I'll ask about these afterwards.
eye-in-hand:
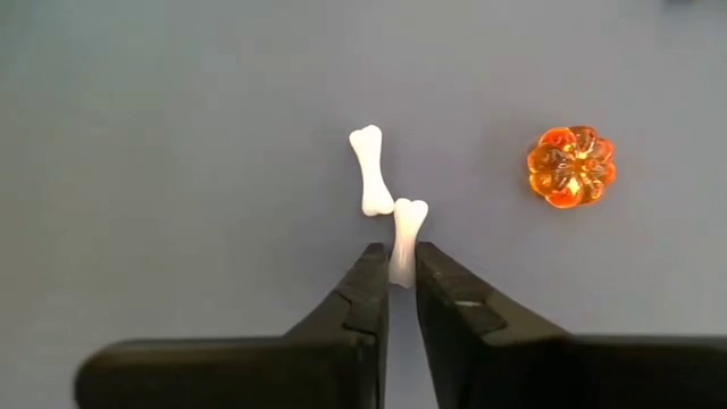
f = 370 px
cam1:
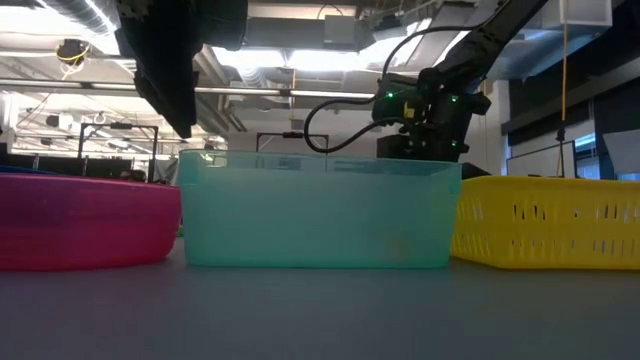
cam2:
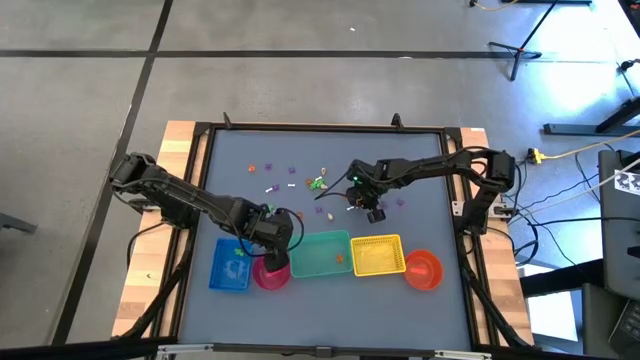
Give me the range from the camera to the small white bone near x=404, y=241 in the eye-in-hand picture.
About 10.4 cm
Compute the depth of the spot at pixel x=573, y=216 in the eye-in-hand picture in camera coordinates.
About 10.9 cm
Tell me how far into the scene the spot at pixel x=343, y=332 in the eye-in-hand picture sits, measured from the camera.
About 5.9 cm
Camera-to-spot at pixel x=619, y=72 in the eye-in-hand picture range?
About 10.7 cm
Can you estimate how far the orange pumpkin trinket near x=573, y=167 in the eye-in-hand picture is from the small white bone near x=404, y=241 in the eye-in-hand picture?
About 5.0 cm
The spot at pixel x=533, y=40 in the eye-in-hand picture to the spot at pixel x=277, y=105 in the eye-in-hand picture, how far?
About 7.5 cm
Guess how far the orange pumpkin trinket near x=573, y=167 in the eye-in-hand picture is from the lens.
About 10.1 cm
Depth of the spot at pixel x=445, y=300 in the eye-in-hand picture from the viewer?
About 7.5 cm
